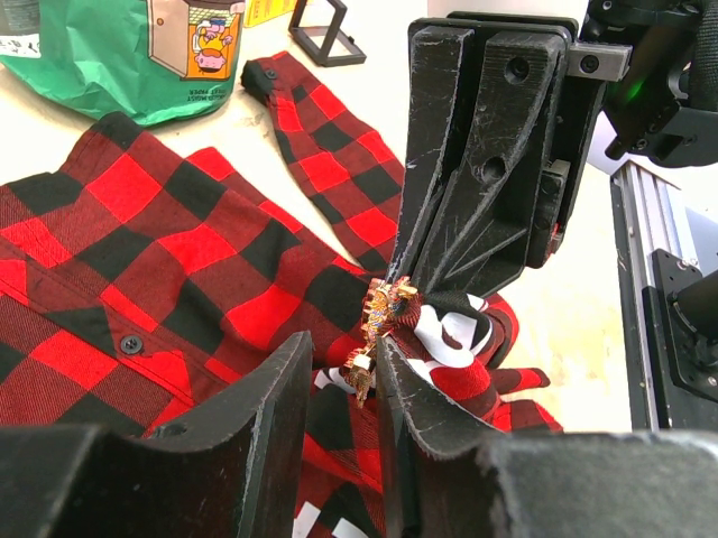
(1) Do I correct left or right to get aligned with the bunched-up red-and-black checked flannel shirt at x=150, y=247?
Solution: left
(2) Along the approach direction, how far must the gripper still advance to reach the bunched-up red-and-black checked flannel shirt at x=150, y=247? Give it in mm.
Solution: about 131 mm
